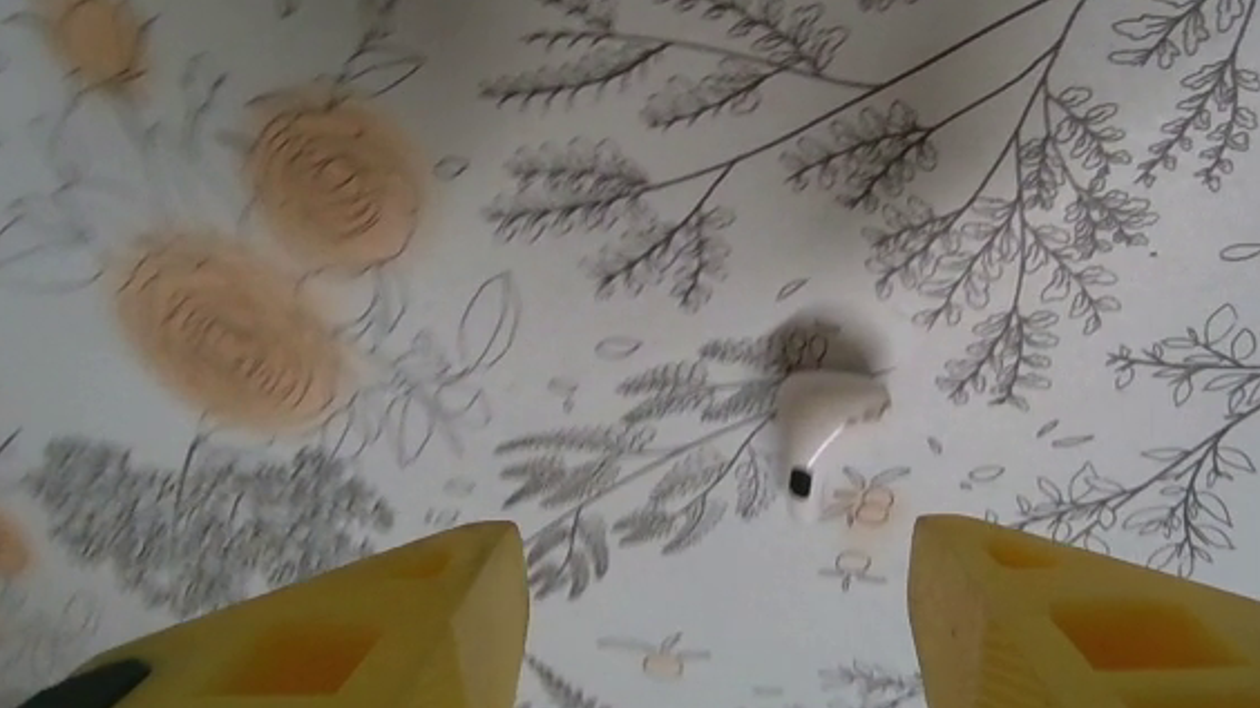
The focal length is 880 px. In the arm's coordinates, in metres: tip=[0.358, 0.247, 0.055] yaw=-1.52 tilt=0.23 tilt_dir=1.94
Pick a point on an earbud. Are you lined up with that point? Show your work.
Earbud: pixel (818, 403)
Going straight down, the gripper lands at: (774, 332)
Gap right in the image ≈ 0.007 m
Gap up in the image ≈ -0.010 m
Image right, in the arm's axes = (cos(yaw), sin(yaw)) = (cos(-1.52), sin(-1.52)) = (0.051, -0.999)
Image up, in the arm's axes = (-sin(yaw), cos(yaw)) = (0.999, 0.051)
Move = gap right * image right + gap up * image up = 0.007 * (0.051, -0.999) + (-0.010) * (0.999, 0.051) = (-0.010, -0.008) m
Goal = tip + move = (0.358, 0.247) + (-0.010, -0.008) = (0.348, 0.239) m
Distance to move = sqrt((-0.010)^2 + (-0.008)^2) = 0.013 m
Lined up (within 0.02 m)? 0.013 < 0.02, so yes
